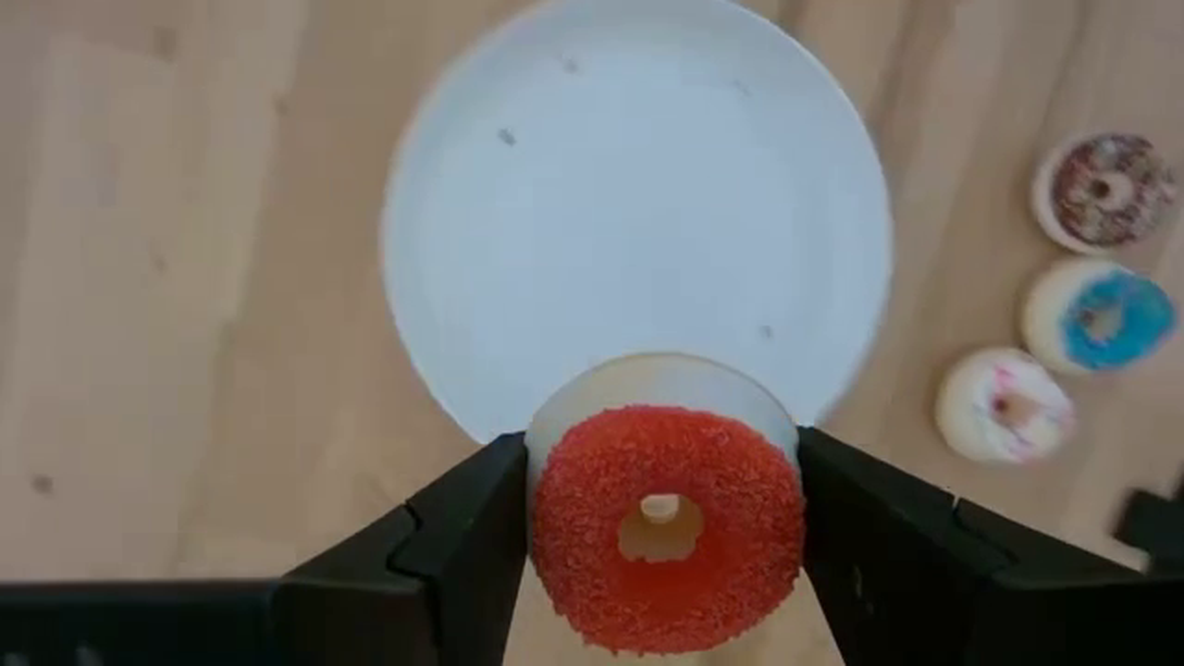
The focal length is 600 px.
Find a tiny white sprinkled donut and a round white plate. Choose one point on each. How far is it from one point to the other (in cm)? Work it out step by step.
Tiny white sprinkled donut: pixel (1103, 187), depth ≈ 23.9 cm
Round white plate: pixel (635, 211), depth ≈ 24.6 cm
Gap across the image ≈ 18.9 cm
Depth gap = 24.6 − 23.9 = 0.7 cm
Straight-line distance = √(gap across the image² + depth gap²) = √(18.9² + 0.7²) = 18.9 cm
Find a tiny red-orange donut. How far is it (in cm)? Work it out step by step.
Position in the image: (642, 607)
Opposite edges: (533, 529), (803, 529)
Apparent span = 803 − 533 = 270 px
Physical span ≈ 4.0 cm
Distance = focal length × physical span / apparent span = 600 × 4.0 / 270 = 8.9 cm
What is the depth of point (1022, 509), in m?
0.274
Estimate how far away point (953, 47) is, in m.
0.247
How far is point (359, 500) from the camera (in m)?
0.269
